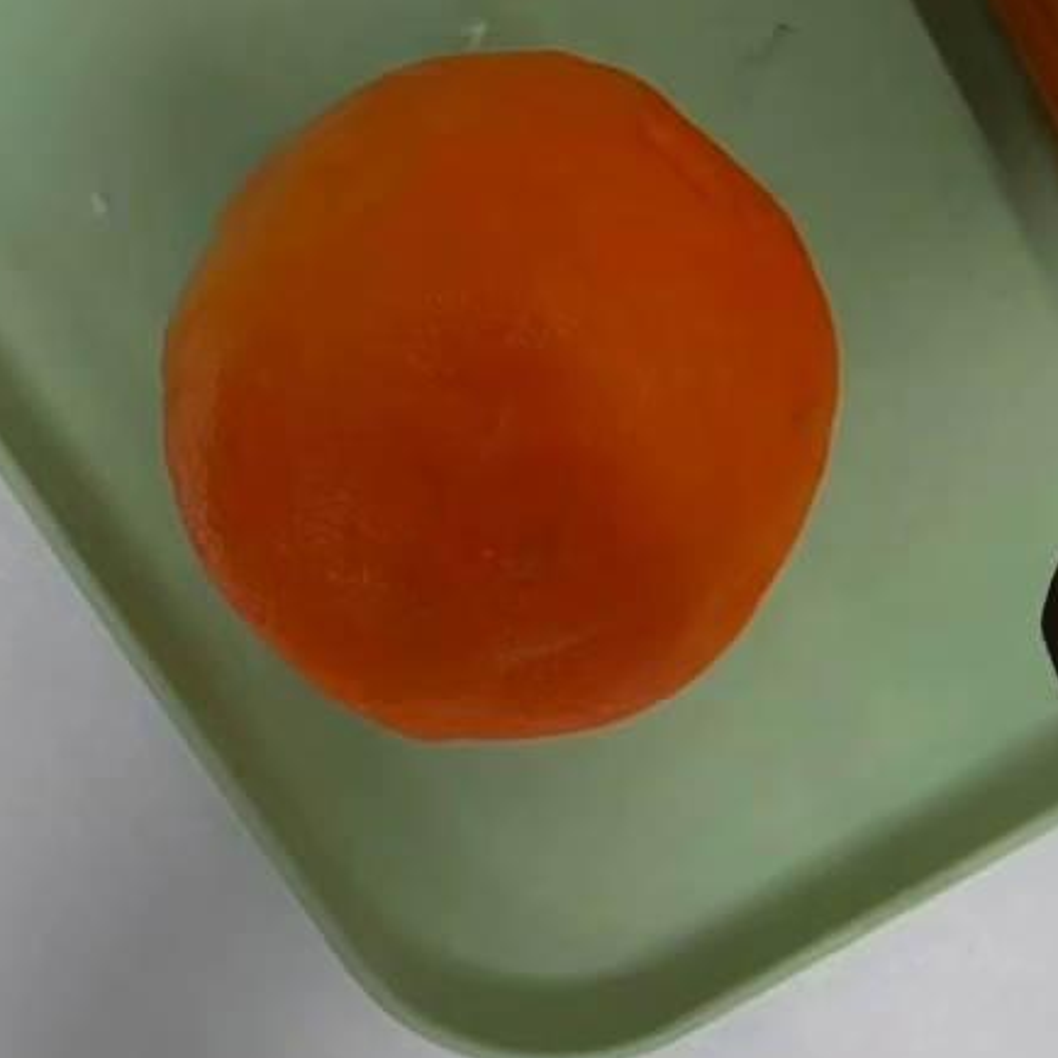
Q: If you push the green tray at (20, 10) toward the centre of the photo, on which side of it are you, left or right?
A: left
Q: Swinging the camera right or left: which one points it more away from the green tray at (20, 10)?
A: right
